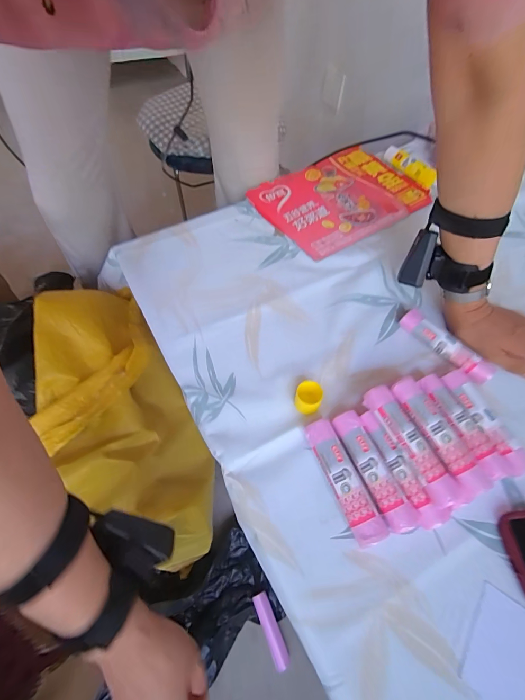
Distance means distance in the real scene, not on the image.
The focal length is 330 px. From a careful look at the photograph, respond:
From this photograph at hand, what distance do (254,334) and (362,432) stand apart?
0.597 ft

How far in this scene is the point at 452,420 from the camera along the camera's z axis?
0.34 metres

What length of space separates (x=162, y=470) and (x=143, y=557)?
0.15 m

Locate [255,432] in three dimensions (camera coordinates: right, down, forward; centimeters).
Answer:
(-0.7, 9.1, 36.2)

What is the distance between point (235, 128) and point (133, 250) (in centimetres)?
28.1

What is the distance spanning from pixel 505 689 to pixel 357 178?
0.68 m

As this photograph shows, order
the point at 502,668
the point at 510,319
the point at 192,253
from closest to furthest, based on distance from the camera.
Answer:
the point at 502,668 → the point at 510,319 → the point at 192,253

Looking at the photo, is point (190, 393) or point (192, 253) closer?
point (190, 393)

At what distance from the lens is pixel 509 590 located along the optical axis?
290mm

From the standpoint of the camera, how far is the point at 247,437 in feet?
1.18

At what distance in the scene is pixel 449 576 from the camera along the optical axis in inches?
11.66

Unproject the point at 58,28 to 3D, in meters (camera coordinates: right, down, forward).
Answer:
(-0.117, -0.185, 0.188)

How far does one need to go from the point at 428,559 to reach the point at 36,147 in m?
0.70

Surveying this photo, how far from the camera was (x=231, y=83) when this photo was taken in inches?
20.82

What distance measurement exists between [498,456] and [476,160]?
288 mm

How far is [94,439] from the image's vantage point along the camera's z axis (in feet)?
1.38

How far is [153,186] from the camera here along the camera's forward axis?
1.34 meters

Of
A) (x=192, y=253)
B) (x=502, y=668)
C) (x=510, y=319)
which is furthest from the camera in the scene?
(x=192, y=253)

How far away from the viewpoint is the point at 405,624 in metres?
0.28

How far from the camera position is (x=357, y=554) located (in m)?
0.30

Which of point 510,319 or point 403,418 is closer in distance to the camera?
point 403,418

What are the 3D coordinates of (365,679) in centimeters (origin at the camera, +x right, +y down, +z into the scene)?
(8.3, 26.3, 26.2)

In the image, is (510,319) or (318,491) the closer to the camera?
(318,491)
